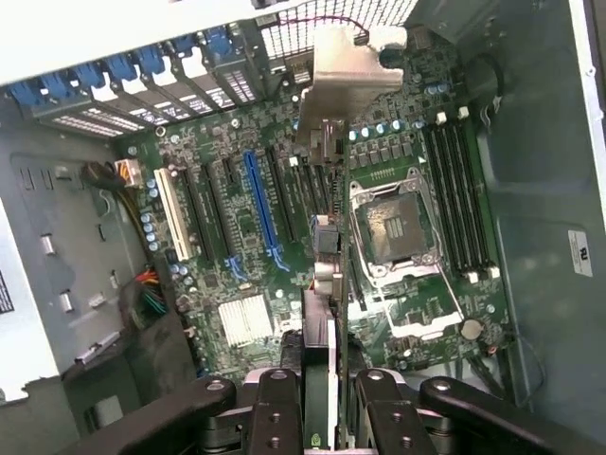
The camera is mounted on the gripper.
[request] Give the pixel coordinates of the green motherboard. Don't guess: give NOT_FOUND if it isn't shown.
[reply] column 257, row 284
[request] distance camera the point at column 480, row 19
No need to be exact. Reply in plain English.
[reply] 247 millimeters.
[request] Which sits in front relative to the camera, the point at column 576, row 83 or the point at column 117, row 216? Reply in plain English.
[reply] The point at column 576, row 83 is nearer.
